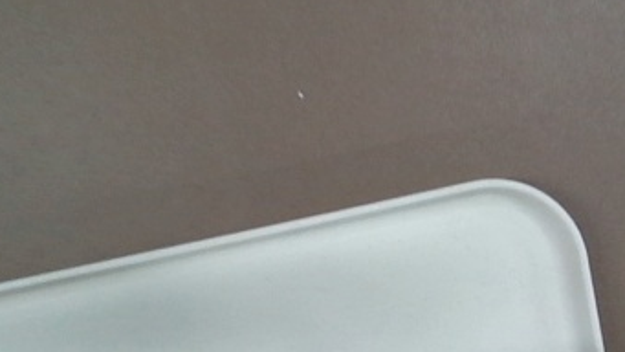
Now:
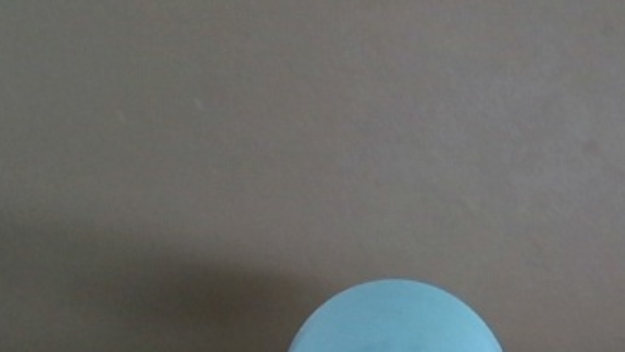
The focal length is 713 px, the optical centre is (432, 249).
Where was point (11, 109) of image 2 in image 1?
[623, 6]
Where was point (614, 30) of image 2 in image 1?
out of view
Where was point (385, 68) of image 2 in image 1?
out of view
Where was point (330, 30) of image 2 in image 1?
out of view
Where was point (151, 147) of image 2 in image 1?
out of view
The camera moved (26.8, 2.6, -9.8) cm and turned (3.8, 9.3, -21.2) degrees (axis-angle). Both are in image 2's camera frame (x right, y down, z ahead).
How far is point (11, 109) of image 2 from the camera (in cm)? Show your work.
Same point in image 1: (623, 6)
Lens distortion: small
Corrected for the turn = (623, 6) rotated by (-3.8, -9.3, 21.2) degrees = (565, 124)
Parallax in x = 565 - 11 = 554 px
Pixels from centre = 565 - 432 = 133 px
Depth = (focal length · move right - pixels from centre · move ahead) / parallax = (713 · 26.8 - 133 · (-9.8)) / 554 = (19108.4 - (-1303.4)) / 554 = 20411.8 / 554 = 36.8 cm
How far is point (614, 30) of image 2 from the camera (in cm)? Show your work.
Same point in image 1: out of view, so can't triangulate
Estimated depth ≈ 41.1 cm
